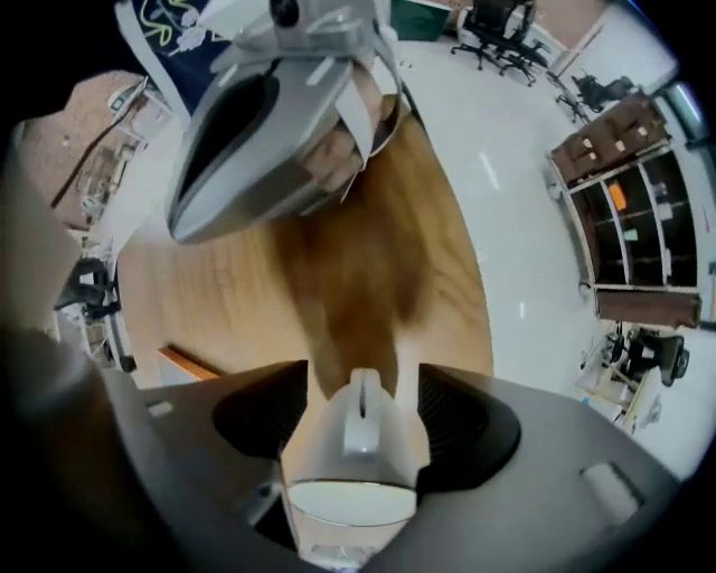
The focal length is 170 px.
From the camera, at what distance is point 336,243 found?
15.4cm

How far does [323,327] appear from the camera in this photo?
0.157 m

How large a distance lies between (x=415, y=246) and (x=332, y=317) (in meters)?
0.102

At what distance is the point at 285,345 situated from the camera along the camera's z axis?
0.522ft

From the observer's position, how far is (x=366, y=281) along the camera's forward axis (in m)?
0.154

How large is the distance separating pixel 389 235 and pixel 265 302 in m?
0.140

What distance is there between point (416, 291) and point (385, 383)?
0.098 m

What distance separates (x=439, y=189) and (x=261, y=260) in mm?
194

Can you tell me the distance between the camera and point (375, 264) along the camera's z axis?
0.502 feet

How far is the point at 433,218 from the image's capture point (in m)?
0.149

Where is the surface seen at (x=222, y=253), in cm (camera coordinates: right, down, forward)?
(-15.9, -3.5, 15.9)

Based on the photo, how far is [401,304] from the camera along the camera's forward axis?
0.502 feet

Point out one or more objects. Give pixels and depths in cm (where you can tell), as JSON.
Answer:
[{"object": "white cup", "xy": [359, 459]}, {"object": "wooden table", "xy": [368, 259], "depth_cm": 15.3}]

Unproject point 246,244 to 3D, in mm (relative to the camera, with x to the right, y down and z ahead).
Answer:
(-122, -42, 157)

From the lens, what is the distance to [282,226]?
0.155 m
